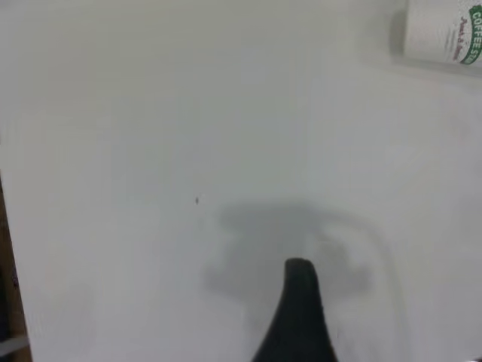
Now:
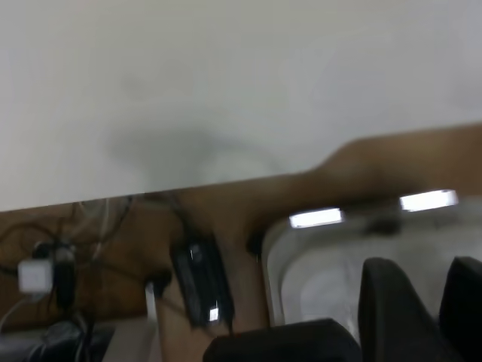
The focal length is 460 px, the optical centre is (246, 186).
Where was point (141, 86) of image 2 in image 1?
[259, 318]
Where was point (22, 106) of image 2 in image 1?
[161, 343]
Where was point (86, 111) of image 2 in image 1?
[213, 344]
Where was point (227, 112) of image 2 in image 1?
[339, 337]
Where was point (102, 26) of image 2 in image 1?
[224, 270]
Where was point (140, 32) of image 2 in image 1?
[255, 271]
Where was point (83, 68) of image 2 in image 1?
[210, 306]
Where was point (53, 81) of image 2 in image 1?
[185, 320]
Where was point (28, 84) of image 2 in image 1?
[166, 324]
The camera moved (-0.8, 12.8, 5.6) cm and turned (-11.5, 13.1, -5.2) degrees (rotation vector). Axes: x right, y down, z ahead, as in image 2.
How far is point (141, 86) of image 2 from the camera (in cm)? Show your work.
Same point in image 1: (259, 318)
Lens distortion: small
With the camera's turn undone = (259, 318) rotated by (11.5, -13.1, 5.2) degrees = (146, 220)
Shift in y = 220 - 86 = 134 px
Pixels from centre = 220 - 186 = 34 px
Depth = (focal length · move down - pixels from centre · move ahead) / shift = (460 · 12.8 - 34 · 5.6) / 134 = (5888 - 190.4) / 134 = 5697.6 / 134 = 42.5 cm
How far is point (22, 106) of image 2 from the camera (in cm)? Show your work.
Same point in image 1: (161, 343)
Lens distortion: small
With the camera's turn undone = (161, 343) rotated by (11.5, -13.1, 5.2) degrees = (42, 239)
Shift in y = 239 - 106 = 133 px
Pixels from centre = 239 - 186 = 53 px
Depth = (focal length · move down - pixels from centre · move ahead) / shift = (460 · 12.8 - 53 · 5.6) / 133 = (5888 - 296.8) / 133 = 5591.2 / 133 = 42.0 cm
